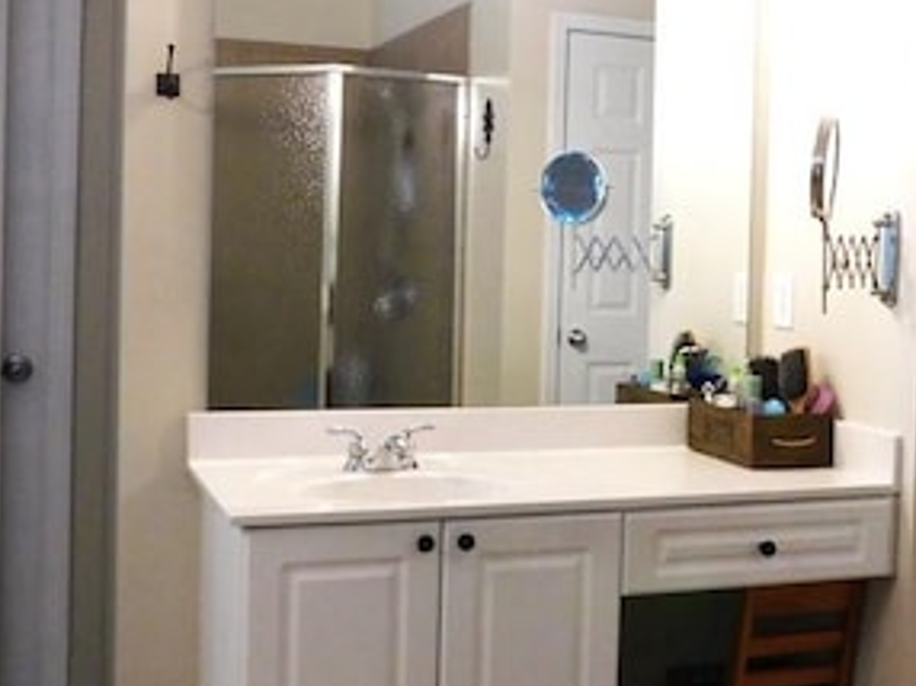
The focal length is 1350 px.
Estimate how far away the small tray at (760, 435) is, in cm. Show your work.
Opposite edges: (686, 430), (834, 446)
Physical span: about 31.2 cm
Span in pixels = sqrt((834 - 686)^2 + (446 - 430)^2) = 149 px
Depth = focal length * physical span / span in pixels = 1350 * 31.2 / 149 = 282.7 cm
